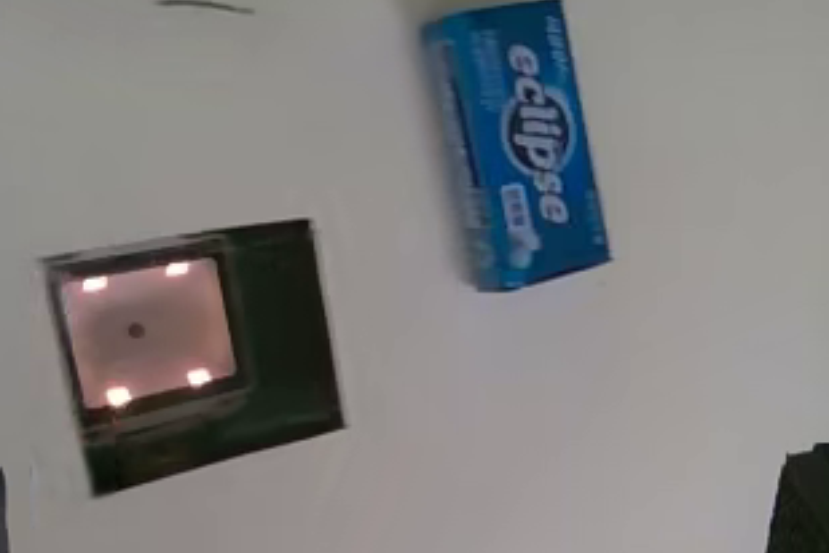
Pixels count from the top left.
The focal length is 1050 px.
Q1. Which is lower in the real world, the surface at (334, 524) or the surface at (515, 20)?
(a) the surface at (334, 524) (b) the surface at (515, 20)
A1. (a) the surface at (334, 524)

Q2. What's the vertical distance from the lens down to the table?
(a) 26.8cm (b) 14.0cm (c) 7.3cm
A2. (a) 26.8cm

